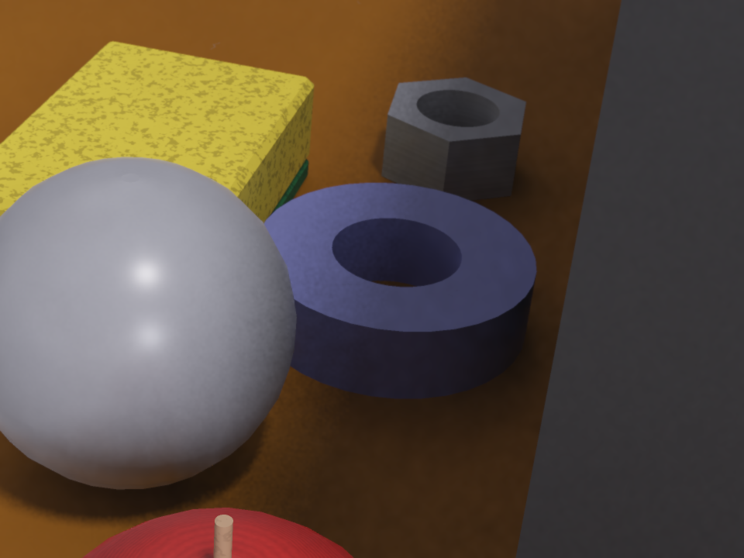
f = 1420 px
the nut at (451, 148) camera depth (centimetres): 39.9
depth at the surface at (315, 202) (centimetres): 36.5
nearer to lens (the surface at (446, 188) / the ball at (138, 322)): ball at (138, 322)
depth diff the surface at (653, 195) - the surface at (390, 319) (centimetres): -17.0
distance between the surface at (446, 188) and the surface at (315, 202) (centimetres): 5.4
